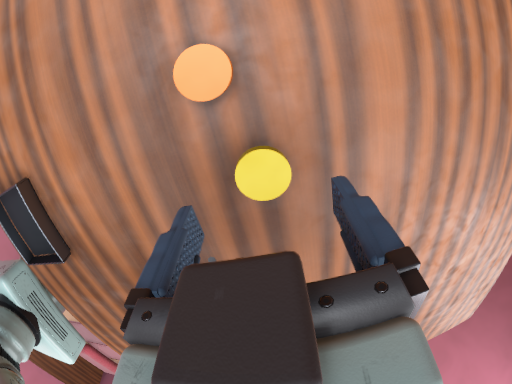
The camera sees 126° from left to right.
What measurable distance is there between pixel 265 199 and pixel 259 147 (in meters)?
0.047

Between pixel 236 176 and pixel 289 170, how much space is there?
0.147ft

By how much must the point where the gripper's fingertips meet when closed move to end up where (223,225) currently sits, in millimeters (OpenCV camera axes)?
(-38, 23, 74)

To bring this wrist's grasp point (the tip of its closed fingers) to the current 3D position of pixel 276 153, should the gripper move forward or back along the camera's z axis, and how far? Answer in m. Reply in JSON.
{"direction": "forward", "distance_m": 0.028}

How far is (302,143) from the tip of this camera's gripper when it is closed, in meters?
0.072

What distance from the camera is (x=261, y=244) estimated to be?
0.245 metres

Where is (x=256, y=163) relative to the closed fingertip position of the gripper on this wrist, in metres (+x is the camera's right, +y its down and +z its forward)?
(-0.005, -0.035, 0.032)

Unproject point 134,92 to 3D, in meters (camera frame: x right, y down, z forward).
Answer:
(-0.103, -0.084, 0.166)

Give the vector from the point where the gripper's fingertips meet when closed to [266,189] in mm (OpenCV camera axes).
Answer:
(4, -14, 44)

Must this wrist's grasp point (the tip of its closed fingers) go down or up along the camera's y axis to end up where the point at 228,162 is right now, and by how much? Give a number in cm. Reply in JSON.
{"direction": "up", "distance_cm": 3.7}

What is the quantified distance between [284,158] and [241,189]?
4.6cm

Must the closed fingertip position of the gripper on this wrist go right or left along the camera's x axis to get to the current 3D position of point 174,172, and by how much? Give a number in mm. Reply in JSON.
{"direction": "left", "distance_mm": 80}

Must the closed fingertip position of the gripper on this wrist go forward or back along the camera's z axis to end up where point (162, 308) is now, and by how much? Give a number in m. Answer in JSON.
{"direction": "back", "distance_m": 0.087}

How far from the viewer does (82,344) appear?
413mm

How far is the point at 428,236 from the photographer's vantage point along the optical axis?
252mm

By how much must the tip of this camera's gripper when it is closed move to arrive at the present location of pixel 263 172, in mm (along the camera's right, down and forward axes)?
(1, -28, 36)

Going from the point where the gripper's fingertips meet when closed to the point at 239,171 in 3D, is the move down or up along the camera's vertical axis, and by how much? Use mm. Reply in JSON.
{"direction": "up", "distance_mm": 28}

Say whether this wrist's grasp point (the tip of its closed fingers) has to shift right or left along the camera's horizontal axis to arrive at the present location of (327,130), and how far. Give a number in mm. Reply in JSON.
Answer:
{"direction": "right", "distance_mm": 56}

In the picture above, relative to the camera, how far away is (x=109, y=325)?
0.357 meters

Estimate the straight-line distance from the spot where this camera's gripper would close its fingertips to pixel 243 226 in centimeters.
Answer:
8.1
